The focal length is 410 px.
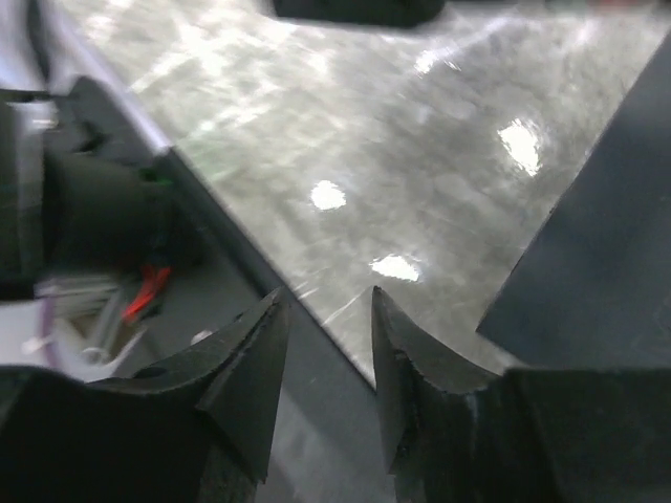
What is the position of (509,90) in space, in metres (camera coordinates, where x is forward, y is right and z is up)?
(0.173, 0.070, 0.067)

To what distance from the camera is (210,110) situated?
0.229 m

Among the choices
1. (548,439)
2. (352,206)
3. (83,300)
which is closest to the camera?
(548,439)

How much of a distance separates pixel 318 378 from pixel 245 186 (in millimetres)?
106

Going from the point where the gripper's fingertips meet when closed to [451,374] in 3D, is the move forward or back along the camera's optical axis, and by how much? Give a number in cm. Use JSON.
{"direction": "back", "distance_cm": 7.4}

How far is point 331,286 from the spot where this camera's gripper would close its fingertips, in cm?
5.2

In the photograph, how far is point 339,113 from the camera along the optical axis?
20.1 centimetres

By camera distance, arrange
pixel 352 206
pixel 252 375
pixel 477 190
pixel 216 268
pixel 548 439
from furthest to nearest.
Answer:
pixel 216 268 → pixel 352 206 → pixel 477 190 → pixel 252 375 → pixel 548 439

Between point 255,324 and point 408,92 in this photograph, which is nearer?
point 255,324

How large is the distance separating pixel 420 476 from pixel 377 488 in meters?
0.143

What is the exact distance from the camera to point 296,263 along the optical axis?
20.9cm

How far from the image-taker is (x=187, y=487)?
6.6 cm

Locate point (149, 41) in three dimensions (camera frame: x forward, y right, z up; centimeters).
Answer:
(24.6, -11.7, 12.5)

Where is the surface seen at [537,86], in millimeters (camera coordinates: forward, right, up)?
(169, 80, 67)

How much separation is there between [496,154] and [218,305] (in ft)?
0.509

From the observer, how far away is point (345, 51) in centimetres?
20.0

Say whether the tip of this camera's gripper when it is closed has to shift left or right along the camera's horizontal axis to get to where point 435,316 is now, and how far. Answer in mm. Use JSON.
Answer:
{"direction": "right", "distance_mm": 46}

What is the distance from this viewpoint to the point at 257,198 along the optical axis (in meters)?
0.217

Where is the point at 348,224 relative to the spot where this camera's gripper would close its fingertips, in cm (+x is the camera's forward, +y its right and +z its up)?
(4.9, 0.8, 3.0)

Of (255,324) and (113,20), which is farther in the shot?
(113,20)

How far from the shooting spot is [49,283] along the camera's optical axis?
17.8cm

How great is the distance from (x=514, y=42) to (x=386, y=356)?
14.7 cm

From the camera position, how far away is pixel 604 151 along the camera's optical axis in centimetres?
13.8

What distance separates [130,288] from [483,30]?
0.741 ft

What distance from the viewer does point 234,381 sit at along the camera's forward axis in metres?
0.081

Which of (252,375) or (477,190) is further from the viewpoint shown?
(477,190)

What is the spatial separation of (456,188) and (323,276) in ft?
0.246
